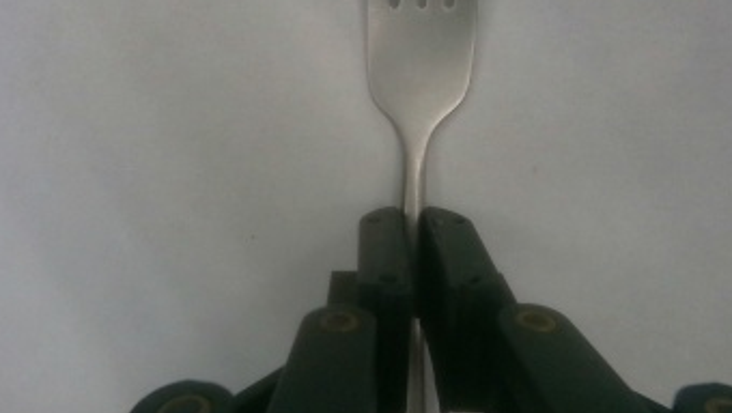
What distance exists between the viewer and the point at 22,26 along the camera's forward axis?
112mm

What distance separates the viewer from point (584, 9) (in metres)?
0.103

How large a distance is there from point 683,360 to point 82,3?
16.5 cm

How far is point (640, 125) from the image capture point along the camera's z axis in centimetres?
10.4

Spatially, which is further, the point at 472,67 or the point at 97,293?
the point at 97,293

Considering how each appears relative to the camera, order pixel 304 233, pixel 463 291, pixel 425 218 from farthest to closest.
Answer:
pixel 304 233, pixel 425 218, pixel 463 291

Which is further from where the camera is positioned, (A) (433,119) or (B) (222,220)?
(B) (222,220)

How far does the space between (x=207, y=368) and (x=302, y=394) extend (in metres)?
0.075

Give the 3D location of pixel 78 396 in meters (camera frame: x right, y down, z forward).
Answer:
(-0.075, 0.050, 0.120)

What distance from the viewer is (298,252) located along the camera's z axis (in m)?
0.113

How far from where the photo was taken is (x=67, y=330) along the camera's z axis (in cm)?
11.9

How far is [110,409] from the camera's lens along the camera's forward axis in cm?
12.0

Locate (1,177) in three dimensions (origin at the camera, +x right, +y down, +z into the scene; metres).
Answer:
(-0.091, -0.007, 0.116)

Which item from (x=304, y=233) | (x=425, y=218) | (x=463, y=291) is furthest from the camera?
(x=304, y=233)

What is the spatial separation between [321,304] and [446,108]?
0.055 metres

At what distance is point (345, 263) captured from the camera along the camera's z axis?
0.112 metres

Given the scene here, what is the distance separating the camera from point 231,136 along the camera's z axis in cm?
11.1

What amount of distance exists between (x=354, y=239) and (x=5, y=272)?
90 millimetres

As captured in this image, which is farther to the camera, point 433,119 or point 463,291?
point 433,119

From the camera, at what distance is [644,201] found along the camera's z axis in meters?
0.106

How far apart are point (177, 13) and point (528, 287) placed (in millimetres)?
104

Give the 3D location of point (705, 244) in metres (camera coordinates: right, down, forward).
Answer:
(0.078, 0.009, 0.106)
